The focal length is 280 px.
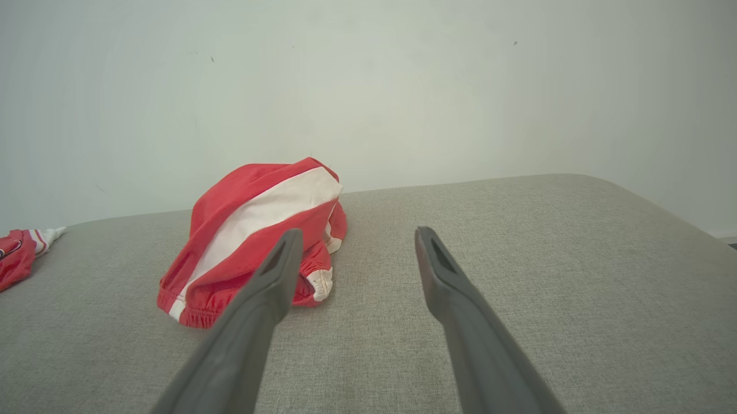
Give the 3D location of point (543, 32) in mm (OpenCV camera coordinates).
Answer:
(321, -365, 508)

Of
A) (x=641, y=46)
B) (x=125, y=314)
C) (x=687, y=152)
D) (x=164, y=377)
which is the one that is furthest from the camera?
(x=687, y=152)

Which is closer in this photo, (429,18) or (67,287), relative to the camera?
(67,287)

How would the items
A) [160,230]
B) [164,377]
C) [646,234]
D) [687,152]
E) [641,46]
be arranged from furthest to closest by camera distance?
1. [687,152]
2. [641,46]
3. [160,230]
4. [646,234]
5. [164,377]

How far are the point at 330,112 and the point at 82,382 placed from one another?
0.552 m

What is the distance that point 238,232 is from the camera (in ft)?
0.740

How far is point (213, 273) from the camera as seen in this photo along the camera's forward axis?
20.4 centimetres

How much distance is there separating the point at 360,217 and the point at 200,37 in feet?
1.657

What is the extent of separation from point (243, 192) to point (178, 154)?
554 millimetres

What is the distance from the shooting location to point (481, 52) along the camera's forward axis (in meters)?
0.531

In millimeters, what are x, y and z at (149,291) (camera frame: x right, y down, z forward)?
(-234, 67, 292)

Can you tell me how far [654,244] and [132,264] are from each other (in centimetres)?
59.4

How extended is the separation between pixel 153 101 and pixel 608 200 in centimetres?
86.0

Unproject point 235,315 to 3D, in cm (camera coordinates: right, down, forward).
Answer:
(-3.4, 2.2, 7.1)

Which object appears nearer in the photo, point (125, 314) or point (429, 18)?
point (125, 314)

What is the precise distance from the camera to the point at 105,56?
0.555 metres

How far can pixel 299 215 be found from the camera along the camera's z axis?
235 mm

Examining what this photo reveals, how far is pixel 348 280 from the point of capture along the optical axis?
274mm

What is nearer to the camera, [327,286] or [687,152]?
[327,286]

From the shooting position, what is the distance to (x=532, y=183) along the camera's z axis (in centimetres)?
44.6

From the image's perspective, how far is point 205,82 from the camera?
575 millimetres

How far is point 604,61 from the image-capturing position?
52.4 centimetres

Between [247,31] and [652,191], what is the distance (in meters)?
0.944
